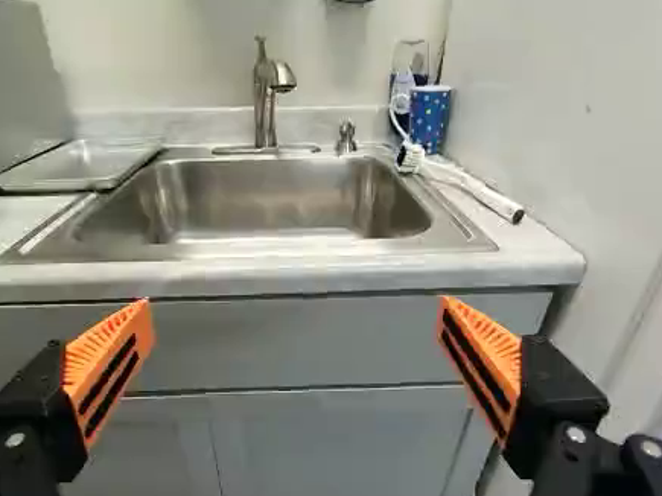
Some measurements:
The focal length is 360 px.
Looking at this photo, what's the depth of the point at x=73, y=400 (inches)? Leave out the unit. 4.4
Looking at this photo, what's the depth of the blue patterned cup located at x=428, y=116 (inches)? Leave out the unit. 31.2
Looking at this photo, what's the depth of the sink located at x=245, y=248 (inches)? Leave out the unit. 18.2
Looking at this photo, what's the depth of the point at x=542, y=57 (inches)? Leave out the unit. 20.6
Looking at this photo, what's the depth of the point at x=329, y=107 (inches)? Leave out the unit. 35.7
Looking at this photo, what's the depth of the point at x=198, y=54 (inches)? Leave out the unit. 32.4
